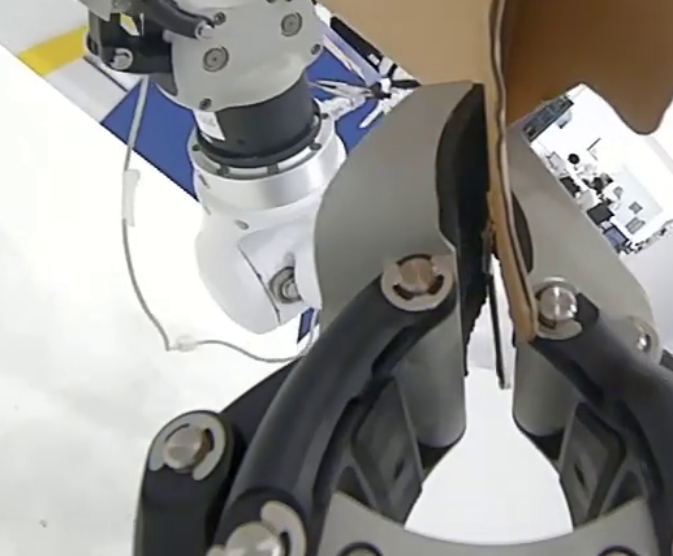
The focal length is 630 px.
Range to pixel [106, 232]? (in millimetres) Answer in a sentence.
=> Pixel [106, 232] is at a depth of 577mm.
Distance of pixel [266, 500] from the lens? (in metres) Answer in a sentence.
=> Pixel [266, 500] sits 0.072m from the camera.
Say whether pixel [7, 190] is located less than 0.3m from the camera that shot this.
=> no
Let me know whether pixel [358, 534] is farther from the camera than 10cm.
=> no
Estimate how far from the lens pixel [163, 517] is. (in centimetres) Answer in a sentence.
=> Relative to the camera, pixel [163, 517] sits at a depth of 7.9cm.
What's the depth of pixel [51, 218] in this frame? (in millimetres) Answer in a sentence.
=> Relative to the camera, pixel [51, 218] sits at a depth of 541mm.
